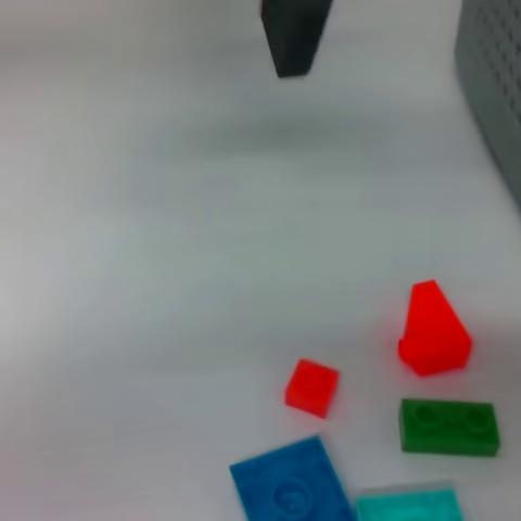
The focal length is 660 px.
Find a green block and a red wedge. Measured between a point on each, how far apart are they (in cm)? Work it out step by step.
Green block: pixel (449, 424), depth ≈ 22.2 cm
Red wedge: pixel (434, 330), depth ≈ 24.0 cm
Difference across the image ≈ 3.0 cm
Depth difference = 24.0 − 22.2 = 1.8 cm
Straight-line distance = √(difference across the image² + depth difference²) = √(3.0² + 1.8²) = 3.5 cm
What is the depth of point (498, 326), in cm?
25.9
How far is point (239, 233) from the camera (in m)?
0.296
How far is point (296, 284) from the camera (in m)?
0.275
